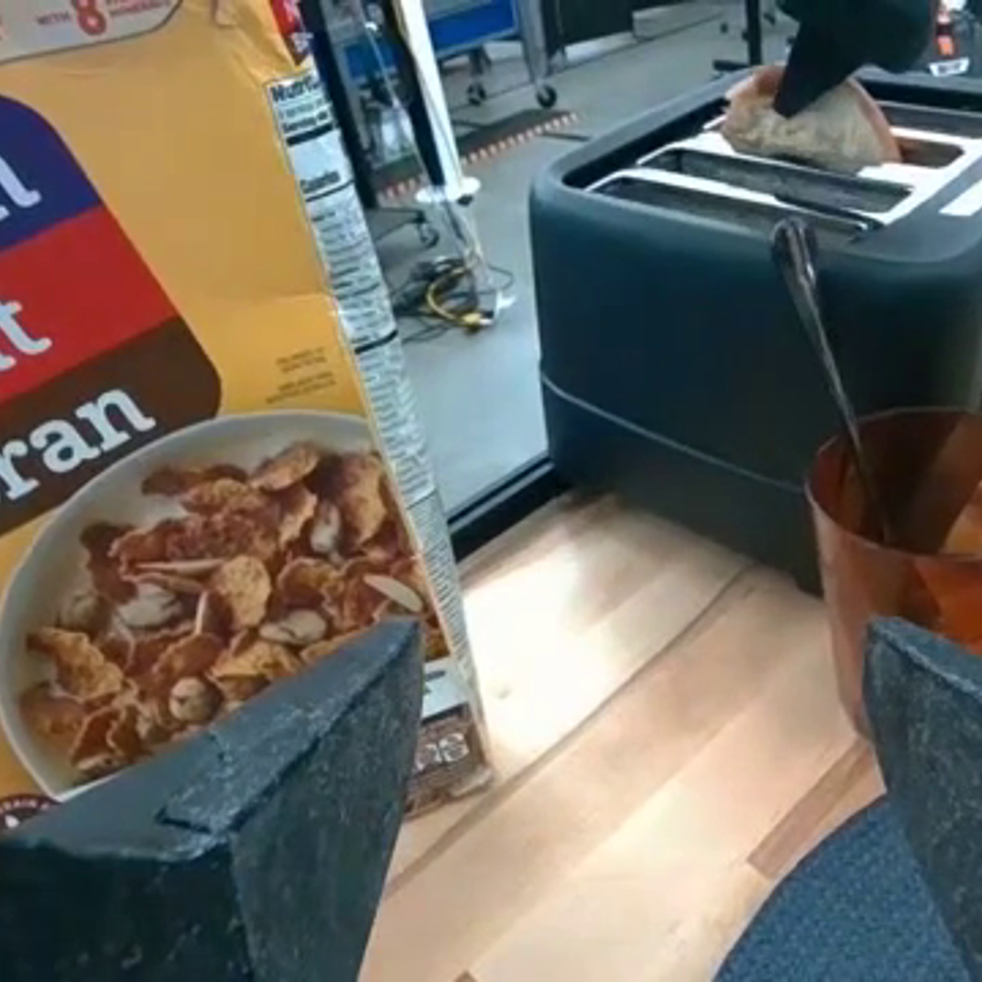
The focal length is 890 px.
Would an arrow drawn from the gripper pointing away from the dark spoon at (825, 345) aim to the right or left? left
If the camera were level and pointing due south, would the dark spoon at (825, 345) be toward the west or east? west
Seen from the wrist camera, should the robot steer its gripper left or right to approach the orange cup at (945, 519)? right
